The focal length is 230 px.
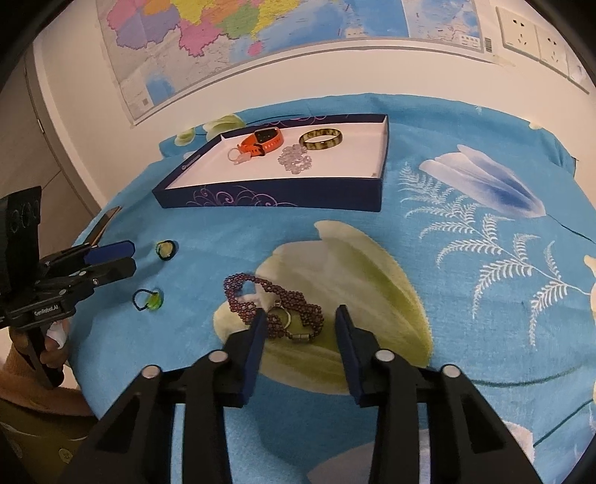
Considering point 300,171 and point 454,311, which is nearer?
point 454,311

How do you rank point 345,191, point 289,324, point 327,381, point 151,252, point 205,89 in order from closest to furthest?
point 327,381, point 289,324, point 345,191, point 151,252, point 205,89

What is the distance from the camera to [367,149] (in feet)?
0.828

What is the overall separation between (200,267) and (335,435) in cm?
16.1

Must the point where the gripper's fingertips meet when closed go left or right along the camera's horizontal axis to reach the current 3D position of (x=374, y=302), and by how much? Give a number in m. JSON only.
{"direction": "right", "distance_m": 0.043}

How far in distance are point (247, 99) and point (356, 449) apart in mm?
544

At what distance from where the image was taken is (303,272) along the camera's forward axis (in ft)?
0.507

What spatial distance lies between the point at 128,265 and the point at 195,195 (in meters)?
0.119

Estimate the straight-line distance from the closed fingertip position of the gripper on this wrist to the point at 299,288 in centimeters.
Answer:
2.5

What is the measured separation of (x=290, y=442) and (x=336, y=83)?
0.470m

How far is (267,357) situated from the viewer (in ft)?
0.397

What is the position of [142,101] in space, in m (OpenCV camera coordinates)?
(-0.460, -0.458, 0.428)

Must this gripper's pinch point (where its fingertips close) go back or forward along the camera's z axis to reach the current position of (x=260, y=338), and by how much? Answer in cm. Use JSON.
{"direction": "back", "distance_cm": 3.0}

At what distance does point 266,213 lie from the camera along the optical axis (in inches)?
8.24

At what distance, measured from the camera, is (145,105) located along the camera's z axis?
0.440 metres

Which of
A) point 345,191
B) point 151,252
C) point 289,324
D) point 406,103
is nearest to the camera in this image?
point 289,324

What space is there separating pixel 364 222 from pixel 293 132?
0.231 meters

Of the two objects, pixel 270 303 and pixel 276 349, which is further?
pixel 270 303

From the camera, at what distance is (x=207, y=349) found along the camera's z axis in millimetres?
132

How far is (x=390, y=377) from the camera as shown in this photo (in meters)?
0.064

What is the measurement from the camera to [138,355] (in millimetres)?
136

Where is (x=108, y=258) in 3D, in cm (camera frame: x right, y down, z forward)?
(-19.4, 0.1, 17.2)

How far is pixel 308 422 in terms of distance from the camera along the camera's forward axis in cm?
9.2

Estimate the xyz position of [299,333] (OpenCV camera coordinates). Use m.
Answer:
(0.000, 0.044, 0.126)

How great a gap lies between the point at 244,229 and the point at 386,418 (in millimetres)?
184

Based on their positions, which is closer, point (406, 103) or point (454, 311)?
point (454, 311)

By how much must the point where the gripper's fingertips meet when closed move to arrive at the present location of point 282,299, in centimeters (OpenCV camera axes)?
(-1.2, -1.0, 1.5)
